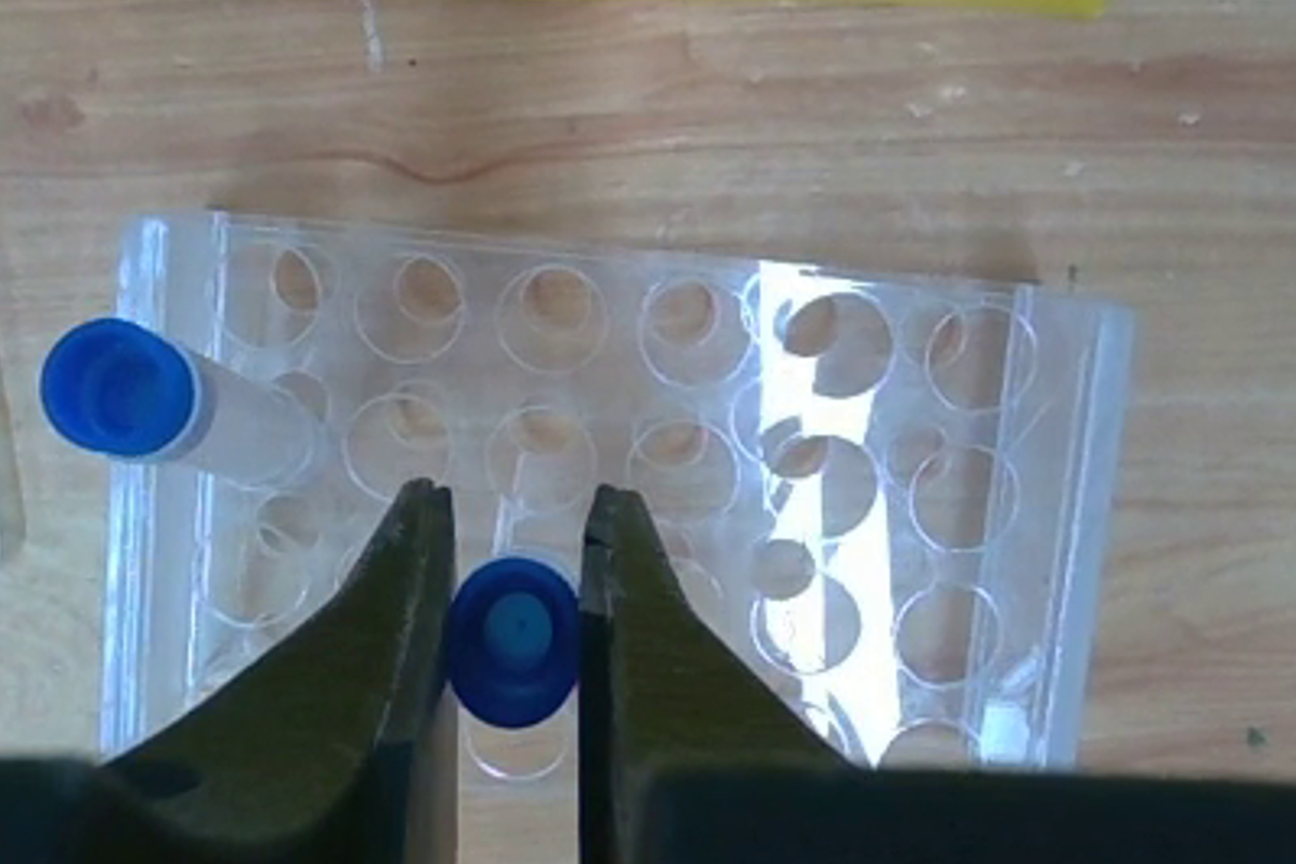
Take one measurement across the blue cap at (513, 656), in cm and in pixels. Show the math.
Physical size ≈ 1.5 cm
Edge pixels: (513, 557), (513, 729)
Size in the image = 729 - 557 = 172 px
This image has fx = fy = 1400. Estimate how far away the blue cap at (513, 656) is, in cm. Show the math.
Distance from the camera = focal length · physical size / size in the image = 1400 · 1.5 / 172 = 12.2 cm
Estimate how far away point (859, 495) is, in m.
0.22
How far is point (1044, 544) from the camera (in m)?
0.22
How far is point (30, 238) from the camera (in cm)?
21.5
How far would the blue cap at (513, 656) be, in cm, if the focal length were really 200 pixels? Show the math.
Distance from the camera = focal length · physical size / size in the image = 200 · 1.5 / 172 = 1.7 cm
